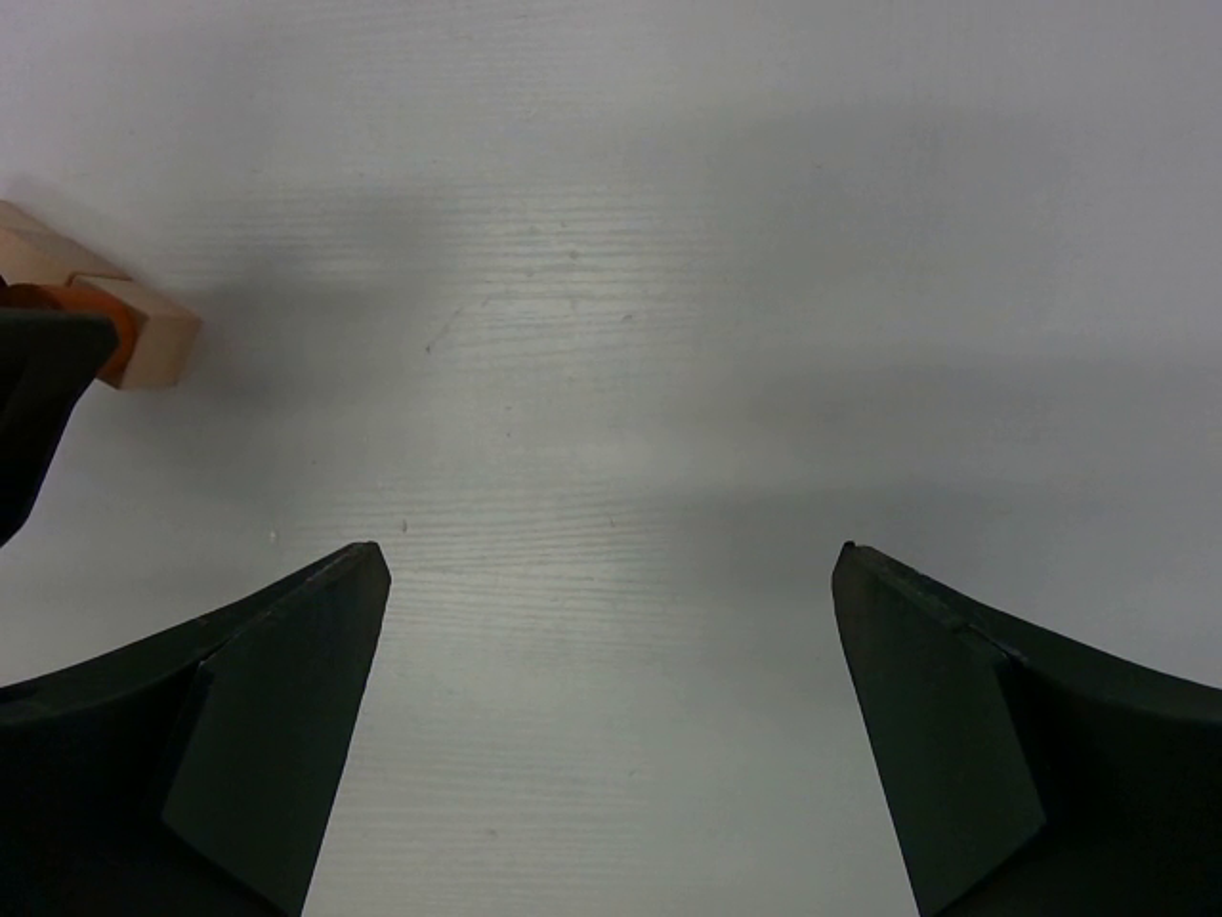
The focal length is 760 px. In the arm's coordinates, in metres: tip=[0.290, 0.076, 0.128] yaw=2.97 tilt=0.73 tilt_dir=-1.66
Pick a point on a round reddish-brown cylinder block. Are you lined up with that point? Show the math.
Round reddish-brown cylinder block: at (125, 325)
Going straight down, the gripper lands at: (638, 466)
Gap right in the image ≈ -0.170 m
Gap up in the image ≈ 0.053 m
Image right, in the arm's axes = (cos(yaw), sin(yaw)) = (cos(2.97), sin(2.97)) = (-0.985, 0.171)
Image up, in the arm's axes = (-sin(yaw), cos(yaw)) = (-0.171, -0.985)
Move = gap right * image right + gap up * image up = -0.170 * (-0.985, 0.171) + 0.053 * (-0.171, -0.985) = (0.158, -0.081) m
New position = tip + move = (0.290, 0.076) + (0.158, -0.081) = (0.448, -0.005) m
Length of the move = sqrt(0.158^2 + (-0.081)^2) = 0.178 m
Lined up (within 0.02 m)? 0.178 >= 0.02, so no
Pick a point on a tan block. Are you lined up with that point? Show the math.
Tan block: at (167, 325)
Going straight down, the gripper lands at: (638, 466)
Gap right in the image ≈ -0.168 m
Gap up in the image ≈ 0.053 m
Image right, in the arm's axes = (cos(yaw), sin(yaw)) = (cos(2.97), sin(2.97)) = (-0.985, 0.171)
Image up, in the arm's axes = (-sin(yaw), cos(yaw)) = (-0.171, -0.985)
Move = gap right * image right + gap up * image up = -0.168 * (-0.985, 0.171) + 0.053 * (-0.171, -0.985) = (0.156, -0.081) m
New position = tip + move = (0.290, 0.076) + (0.156, -0.081) = (0.446, -0.005) m
Length of the move = sqrt(0.156^2 + (-0.081)^2) = 0.176 m
Lined up (within 0.02 m)? 0.176 >= 0.02, so no
